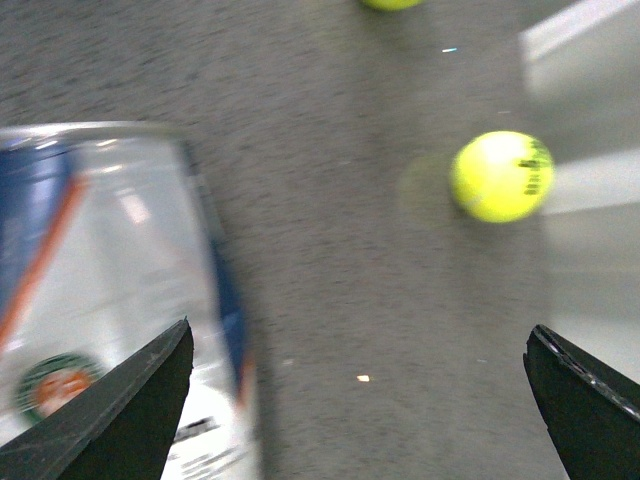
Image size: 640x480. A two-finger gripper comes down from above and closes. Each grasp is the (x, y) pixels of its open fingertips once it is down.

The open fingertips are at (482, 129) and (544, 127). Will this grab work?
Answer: No

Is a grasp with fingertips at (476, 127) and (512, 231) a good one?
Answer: Yes

